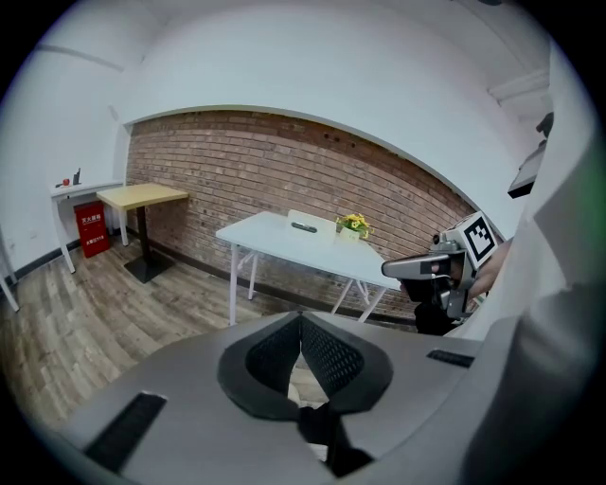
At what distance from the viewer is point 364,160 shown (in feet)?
2.845

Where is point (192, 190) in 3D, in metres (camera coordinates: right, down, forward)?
(-0.928, -0.451, 1.000)

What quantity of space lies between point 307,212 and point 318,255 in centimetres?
53.9

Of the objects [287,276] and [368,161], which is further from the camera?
[287,276]

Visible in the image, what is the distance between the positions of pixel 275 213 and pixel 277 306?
810mm

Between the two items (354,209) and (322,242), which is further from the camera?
(354,209)

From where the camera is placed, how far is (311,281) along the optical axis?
1228mm

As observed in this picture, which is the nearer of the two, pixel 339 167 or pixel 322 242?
pixel 322 242

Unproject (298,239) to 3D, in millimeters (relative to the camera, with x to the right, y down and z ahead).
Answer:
(-16, -21, 657)

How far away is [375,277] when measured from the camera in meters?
0.506

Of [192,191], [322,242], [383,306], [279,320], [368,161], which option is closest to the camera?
[279,320]

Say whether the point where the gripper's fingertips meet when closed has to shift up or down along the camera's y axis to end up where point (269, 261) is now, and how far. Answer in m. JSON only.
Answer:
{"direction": "down", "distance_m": 0.100}

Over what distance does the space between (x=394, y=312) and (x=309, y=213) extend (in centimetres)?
135.7

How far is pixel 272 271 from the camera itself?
1218mm

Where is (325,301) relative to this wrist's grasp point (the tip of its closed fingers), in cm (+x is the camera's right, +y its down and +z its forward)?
(21.2, 49.9, 118.7)

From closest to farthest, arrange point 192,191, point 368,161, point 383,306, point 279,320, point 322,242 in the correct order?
point 279,320, point 322,242, point 368,161, point 192,191, point 383,306

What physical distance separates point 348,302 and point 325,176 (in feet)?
3.691

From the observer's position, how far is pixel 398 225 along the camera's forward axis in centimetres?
99.7

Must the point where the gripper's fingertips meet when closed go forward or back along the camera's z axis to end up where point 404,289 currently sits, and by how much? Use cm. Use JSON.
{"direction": "forward", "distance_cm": 10.1}

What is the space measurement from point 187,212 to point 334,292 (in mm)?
1516

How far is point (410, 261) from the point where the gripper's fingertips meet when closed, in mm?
175

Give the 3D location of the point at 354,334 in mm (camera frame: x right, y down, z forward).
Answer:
(29, 51, 69)

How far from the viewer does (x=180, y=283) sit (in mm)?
1007

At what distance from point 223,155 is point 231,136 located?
0.505 feet

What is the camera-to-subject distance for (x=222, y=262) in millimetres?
1215

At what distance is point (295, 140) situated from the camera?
855 millimetres

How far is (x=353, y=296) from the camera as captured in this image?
1.247 m
